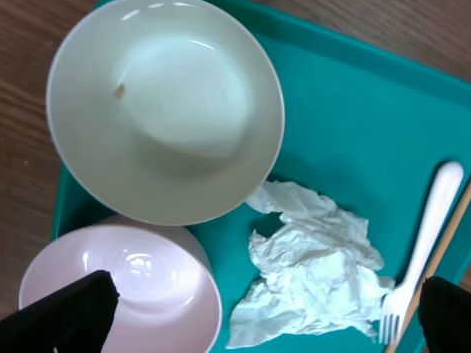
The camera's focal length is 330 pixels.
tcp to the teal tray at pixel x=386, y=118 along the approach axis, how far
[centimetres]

15.1 cm.

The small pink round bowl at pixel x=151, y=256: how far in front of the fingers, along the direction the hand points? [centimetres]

11.5 cm.

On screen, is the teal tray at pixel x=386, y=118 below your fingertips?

No.

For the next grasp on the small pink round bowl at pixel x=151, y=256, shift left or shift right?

Left.

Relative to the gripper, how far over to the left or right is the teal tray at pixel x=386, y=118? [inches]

3.3 in to the right.

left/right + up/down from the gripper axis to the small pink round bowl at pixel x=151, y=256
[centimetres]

8.5 cm to the left, 8.6 cm down.

